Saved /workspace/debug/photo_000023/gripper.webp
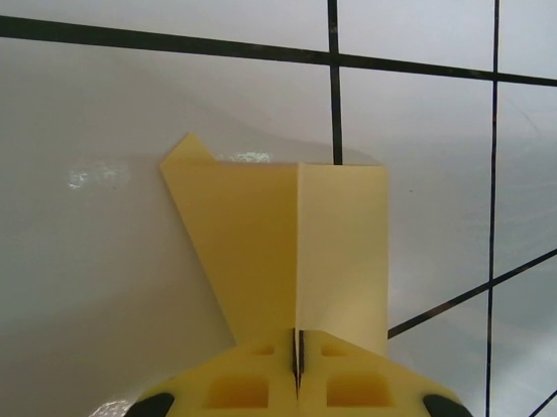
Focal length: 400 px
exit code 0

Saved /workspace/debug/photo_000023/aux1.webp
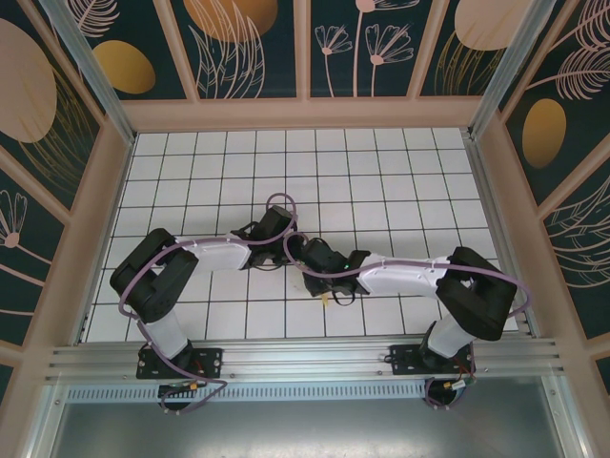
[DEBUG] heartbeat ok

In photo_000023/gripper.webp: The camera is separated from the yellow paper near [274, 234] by 11 cm.
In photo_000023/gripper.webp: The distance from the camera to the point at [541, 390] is 25 cm.
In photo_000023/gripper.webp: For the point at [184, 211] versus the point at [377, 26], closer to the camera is the point at [184, 211].
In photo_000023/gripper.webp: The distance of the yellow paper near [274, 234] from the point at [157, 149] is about 4 cm.
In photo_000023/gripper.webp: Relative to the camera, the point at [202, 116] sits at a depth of 10 cm.
